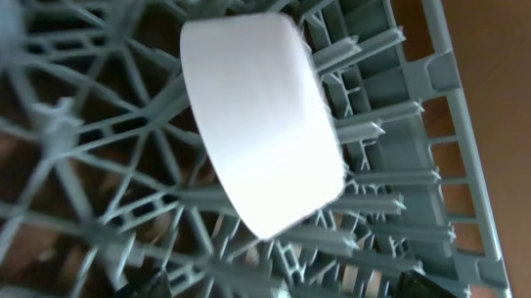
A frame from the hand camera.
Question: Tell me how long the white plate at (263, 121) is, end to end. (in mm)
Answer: 95

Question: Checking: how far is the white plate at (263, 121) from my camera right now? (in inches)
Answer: 4.9

